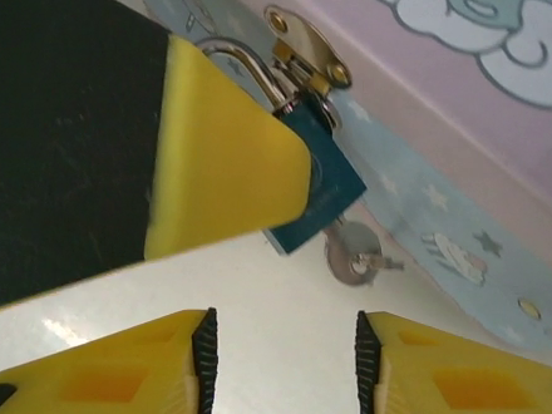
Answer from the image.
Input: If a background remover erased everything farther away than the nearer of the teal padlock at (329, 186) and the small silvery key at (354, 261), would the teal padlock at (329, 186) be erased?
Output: no
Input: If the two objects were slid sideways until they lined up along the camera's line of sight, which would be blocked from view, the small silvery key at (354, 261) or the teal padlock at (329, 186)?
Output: the small silvery key
